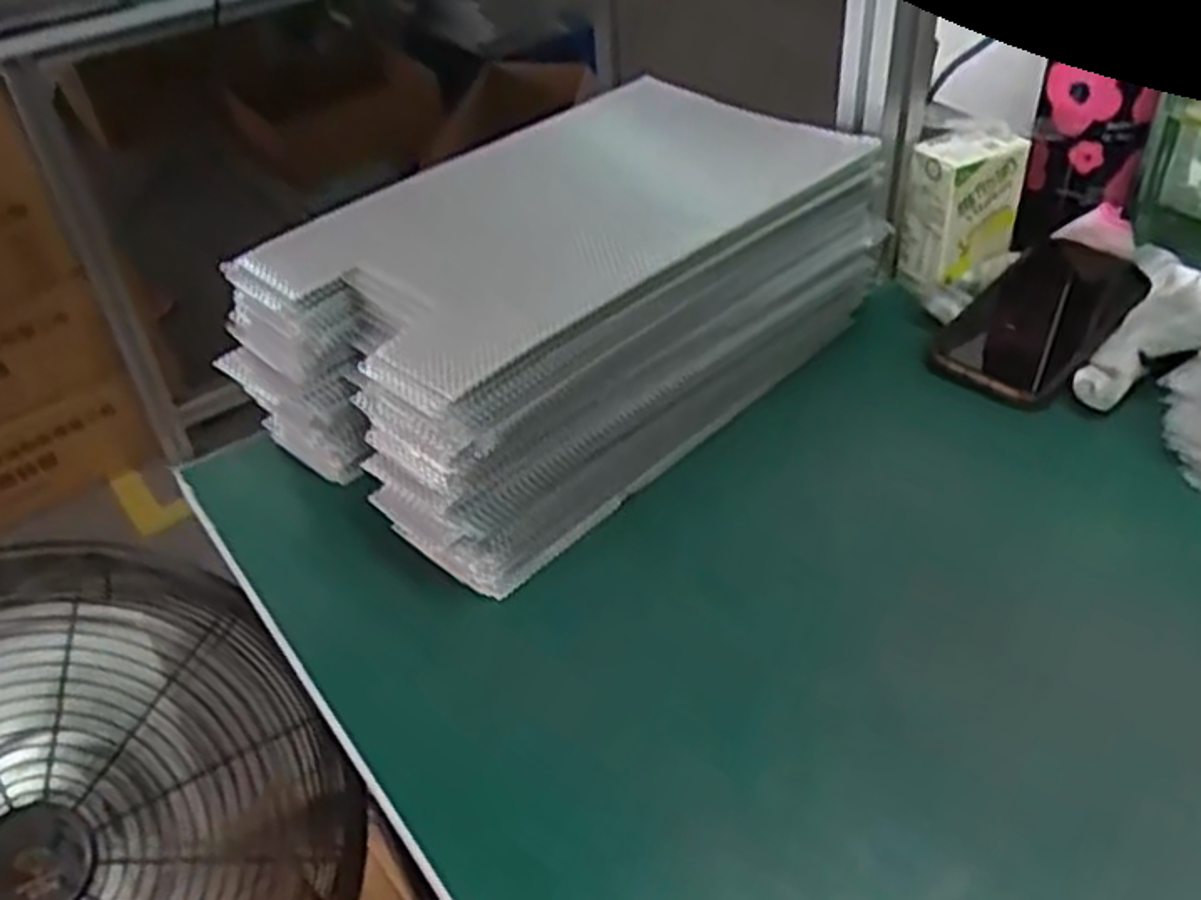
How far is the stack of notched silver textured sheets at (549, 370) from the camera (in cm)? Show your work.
Edge pixels: (387, 520), (874, 138)
True size ≈ 39.1 cm
Size in pixels = √((874 - 387)² + (520 - 138)²) = 619 px
Focal length ≈ 1070 px
Depth = focal length × true size / size in pixels = 1070 × 39.1 / 619 = 67.6 cm
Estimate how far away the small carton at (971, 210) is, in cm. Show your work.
Edge pixels: (956, 131), (955, 279)
True size ≈ 10.0 cm
Size in pixels = √((956 - 955)² + (279 - 131)²) = 148 px
Depth = focal length × true size / size in pixels = 1070 × 10.0 / 148 = 72.3 cm
